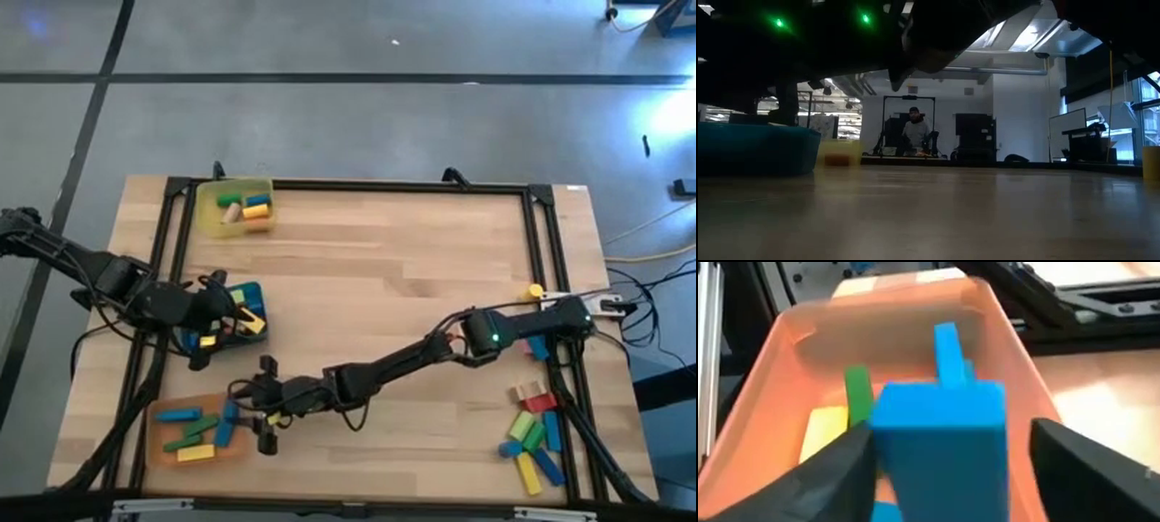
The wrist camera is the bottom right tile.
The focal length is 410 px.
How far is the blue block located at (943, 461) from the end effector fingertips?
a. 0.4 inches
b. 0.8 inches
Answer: a.
